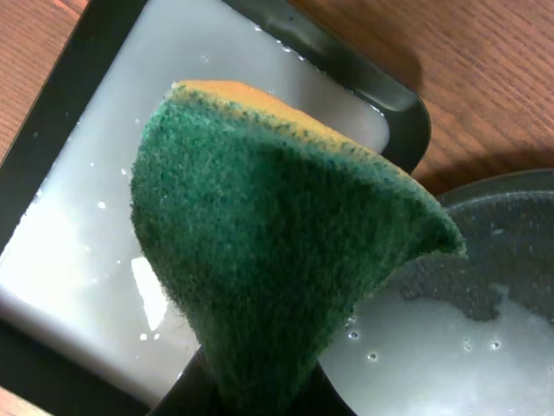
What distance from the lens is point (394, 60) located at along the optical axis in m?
0.237

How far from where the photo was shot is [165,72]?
226mm

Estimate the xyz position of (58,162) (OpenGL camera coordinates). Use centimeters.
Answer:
(-14.0, 2.9, -23.0)

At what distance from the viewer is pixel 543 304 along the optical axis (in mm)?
265

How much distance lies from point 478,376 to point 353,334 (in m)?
0.094

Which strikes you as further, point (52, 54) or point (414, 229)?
point (52, 54)

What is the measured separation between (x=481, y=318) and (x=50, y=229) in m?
0.296

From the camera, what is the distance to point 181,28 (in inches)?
8.77

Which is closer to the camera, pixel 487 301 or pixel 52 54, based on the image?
pixel 52 54

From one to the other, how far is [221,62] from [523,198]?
8.24 inches

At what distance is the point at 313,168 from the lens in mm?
63

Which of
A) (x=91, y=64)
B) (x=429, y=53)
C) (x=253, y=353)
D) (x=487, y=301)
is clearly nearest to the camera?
(x=253, y=353)

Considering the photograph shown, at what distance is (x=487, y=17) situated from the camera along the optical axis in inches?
9.30

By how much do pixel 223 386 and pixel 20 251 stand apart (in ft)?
0.776

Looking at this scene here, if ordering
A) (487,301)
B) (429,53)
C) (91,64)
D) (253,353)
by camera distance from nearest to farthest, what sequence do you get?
(253,353) < (91,64) < (429,53) < (487,301)

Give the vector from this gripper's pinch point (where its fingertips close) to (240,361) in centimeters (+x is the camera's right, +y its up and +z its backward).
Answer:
(0.1, 0.8, 3.2)

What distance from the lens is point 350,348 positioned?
262mm

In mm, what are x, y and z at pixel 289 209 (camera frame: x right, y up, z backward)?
(2, 0, -63)

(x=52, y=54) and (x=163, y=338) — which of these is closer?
(x=52, y=54)

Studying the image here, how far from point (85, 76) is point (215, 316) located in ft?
0.652

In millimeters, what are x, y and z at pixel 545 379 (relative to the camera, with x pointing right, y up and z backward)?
(188, -121, -274)

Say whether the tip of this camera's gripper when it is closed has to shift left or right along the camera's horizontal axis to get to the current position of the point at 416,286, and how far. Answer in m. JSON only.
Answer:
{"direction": "right", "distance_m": 0.100}

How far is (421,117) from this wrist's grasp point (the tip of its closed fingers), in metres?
0.159

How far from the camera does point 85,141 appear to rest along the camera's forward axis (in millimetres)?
229

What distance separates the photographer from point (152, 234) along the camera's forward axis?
0.068 meters

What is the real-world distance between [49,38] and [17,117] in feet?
0.174

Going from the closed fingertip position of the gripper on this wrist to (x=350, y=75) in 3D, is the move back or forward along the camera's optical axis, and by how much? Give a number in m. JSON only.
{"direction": "forward", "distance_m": 0.127}
